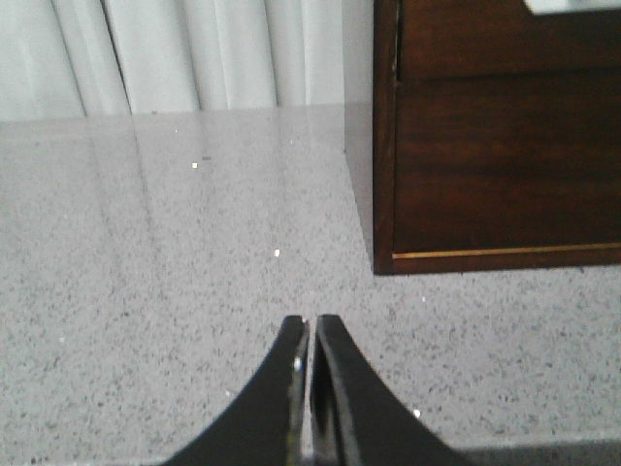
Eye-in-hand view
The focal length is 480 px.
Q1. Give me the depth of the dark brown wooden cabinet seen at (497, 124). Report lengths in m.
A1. 0.261 metres

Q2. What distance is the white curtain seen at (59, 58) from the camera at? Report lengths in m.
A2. 0.753 metres

